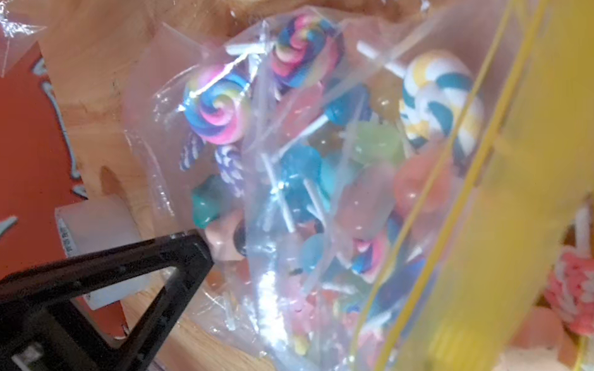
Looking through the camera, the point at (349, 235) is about 12.8 centimeters away.
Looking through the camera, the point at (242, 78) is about 17.2 centimeters away.
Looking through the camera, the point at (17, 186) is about 59.2 centimeters away.
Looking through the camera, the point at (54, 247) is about 60.9 centimeters away.
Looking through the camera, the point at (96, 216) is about 43.4 centimeters away.
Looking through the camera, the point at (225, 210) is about 19.6 centimeters away.
